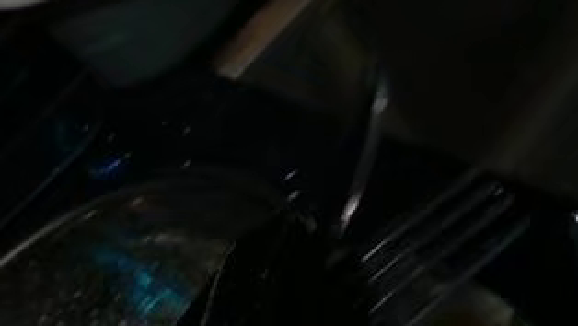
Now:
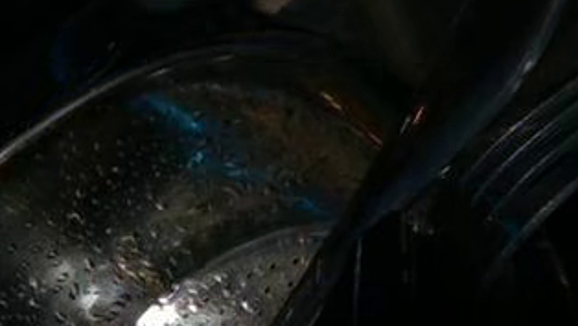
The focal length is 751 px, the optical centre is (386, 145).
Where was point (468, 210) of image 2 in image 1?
moved
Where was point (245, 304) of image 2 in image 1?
out of view
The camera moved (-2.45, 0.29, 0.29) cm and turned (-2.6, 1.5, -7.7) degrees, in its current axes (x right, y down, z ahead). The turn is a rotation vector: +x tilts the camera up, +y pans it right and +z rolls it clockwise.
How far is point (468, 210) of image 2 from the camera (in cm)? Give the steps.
Match in image 1: it moved, so can't triangulate
Depth ≈ 8.7 cm
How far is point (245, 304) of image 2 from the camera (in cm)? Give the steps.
Match in image 1: out of view, so can't triangulate
Depth ≈ 19.1 cm
